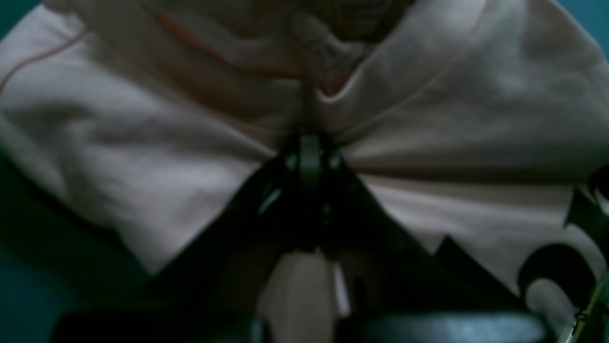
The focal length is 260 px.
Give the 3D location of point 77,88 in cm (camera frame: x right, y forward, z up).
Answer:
(-8.1, 9.0, 3.0)

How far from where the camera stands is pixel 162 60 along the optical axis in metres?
0.10

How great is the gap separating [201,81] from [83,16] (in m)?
0.04

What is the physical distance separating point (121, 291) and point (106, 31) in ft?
0.31

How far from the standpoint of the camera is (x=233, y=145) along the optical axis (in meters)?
0.10

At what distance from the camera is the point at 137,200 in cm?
9.1

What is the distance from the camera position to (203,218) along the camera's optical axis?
3.81 inches

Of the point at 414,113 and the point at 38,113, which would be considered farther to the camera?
the point at 414,113

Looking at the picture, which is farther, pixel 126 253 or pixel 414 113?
pixel 414 113

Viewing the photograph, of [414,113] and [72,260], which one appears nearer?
[72,260]

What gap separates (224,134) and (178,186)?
0.03m

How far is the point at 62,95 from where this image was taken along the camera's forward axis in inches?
3.47

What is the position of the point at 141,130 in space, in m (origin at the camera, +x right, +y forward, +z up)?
(-0.062, 0.094, 0.016)

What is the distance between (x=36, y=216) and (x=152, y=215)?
0.04 m

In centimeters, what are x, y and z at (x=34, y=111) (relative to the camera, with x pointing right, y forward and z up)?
(-9.4, 8.6, 2.1)

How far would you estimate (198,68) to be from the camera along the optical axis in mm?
100

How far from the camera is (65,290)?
0.296 feet

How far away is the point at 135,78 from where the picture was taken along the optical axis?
0.320 feet

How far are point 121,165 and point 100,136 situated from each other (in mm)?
12

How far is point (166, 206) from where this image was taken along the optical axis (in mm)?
94
